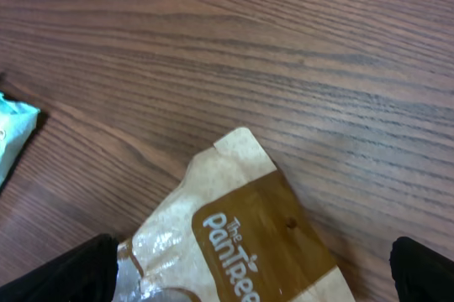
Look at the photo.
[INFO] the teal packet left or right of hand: left
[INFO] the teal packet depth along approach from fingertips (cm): 13
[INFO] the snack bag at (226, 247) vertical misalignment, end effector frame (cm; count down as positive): 4
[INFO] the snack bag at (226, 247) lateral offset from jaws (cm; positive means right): -2
